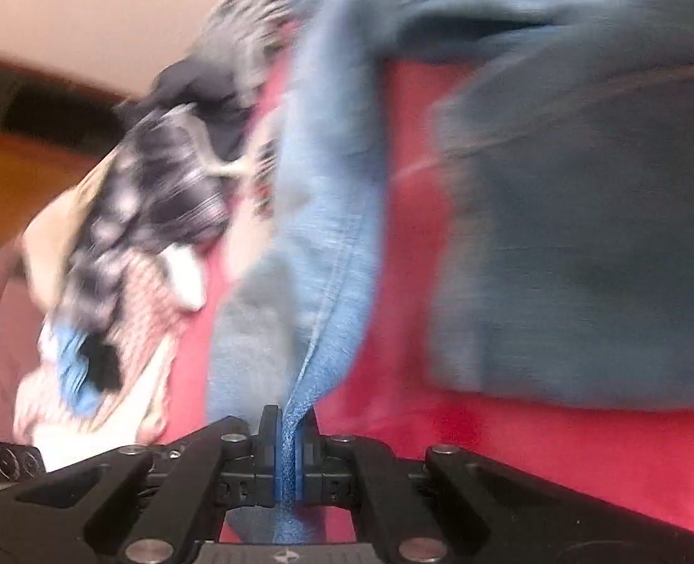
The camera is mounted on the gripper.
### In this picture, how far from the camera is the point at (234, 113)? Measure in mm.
539 millimetres or so.

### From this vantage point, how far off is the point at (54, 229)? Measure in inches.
It's 21.2 inches away.

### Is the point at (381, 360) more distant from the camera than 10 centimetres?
Yes

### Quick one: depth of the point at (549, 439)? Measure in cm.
Roughly 15.1 centimetres from the viewpoint.

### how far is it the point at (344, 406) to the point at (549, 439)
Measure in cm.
11.4 centimetres or so.

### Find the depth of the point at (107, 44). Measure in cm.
Approximately 168.2 centimetres.

